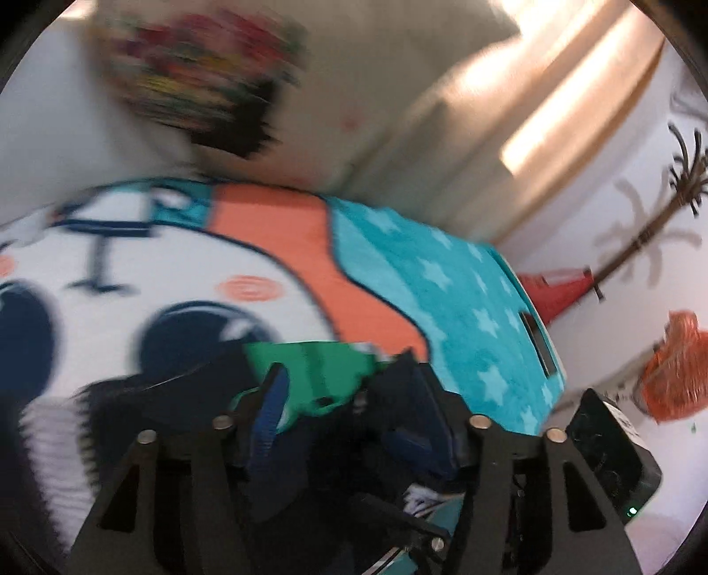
(1) From this vantage point, how far off is the point at (349,490)? A rough figure will do.
Solution: Approximately 134 mm
(2) What depth would a depth sensor at the camera report for the point at (332,158)? A rough figure will do.
Solution: Approximately 246 mm
(3) Looking at this photo, what's the depth of the point at (480,80)? A rough figure will do.
Solution: Approximately 240 mm
(4) Range to the point at (337,462)? A rough figure will do.
Solution: Approximately 145 mm
(5) How far away does the point at (306,133) sit from the point where this was shot? A rough figure will do.
Solution: Approximately 200 mm
